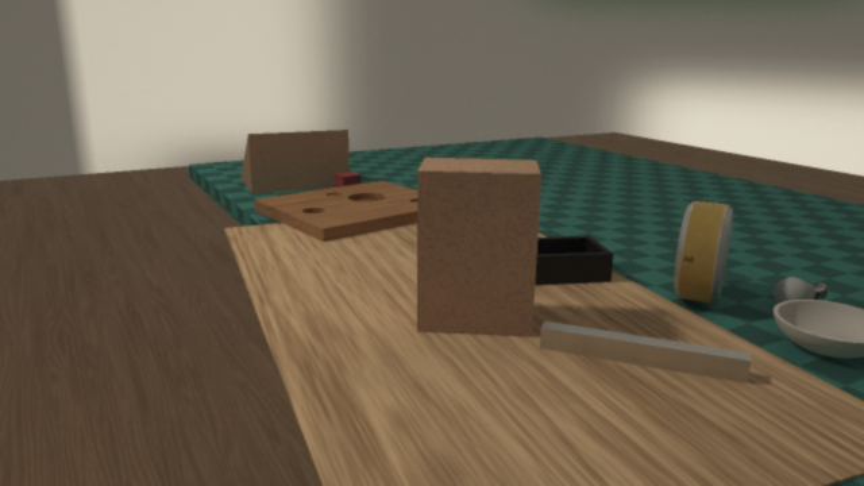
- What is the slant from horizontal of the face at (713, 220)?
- ~35°.
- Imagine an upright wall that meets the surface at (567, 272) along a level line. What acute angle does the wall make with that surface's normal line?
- ~90°.
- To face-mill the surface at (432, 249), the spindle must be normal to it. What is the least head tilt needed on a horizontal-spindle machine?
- ~0°.
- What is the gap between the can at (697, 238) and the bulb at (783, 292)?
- ~1.6 inches.
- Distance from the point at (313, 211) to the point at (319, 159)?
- ~7.4 inches.
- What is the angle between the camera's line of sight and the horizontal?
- ~17°.
